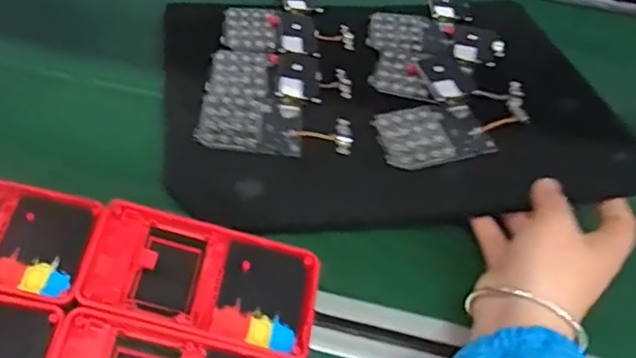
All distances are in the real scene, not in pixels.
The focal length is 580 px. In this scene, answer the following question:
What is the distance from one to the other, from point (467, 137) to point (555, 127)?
6.8cm

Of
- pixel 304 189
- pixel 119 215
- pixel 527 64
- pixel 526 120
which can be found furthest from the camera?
pixel 527 64

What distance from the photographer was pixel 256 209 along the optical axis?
16.57 inches

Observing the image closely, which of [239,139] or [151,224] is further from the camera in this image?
[239,139]

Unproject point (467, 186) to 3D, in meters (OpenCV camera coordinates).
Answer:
(0.106, 0.005, 0.448)

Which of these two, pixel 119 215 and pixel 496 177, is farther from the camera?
pixel 496 177

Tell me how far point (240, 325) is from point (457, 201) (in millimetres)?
208

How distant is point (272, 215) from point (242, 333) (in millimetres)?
129

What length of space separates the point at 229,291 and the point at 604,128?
0.32 m

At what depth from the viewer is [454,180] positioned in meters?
0.45

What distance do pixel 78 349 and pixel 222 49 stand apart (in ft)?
0.98

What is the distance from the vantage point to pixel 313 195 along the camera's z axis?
433 mm

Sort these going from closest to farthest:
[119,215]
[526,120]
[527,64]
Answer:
[119,215]
[526,120]
[527,64]

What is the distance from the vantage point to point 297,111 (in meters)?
0.47

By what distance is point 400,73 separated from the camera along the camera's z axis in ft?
1.67

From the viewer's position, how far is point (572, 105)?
1.624ft

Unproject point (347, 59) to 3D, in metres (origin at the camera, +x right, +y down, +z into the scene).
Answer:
(0.025, -0.106, 0.520)

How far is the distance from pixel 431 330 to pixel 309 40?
0.867 ft

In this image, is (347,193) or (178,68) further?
(178,68)

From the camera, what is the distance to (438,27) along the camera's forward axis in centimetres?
55.8

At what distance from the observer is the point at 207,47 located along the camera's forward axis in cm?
50.5

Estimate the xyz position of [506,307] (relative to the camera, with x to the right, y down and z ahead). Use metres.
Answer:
(0.105, 0.073, 0.362)

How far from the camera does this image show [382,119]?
1.543ft
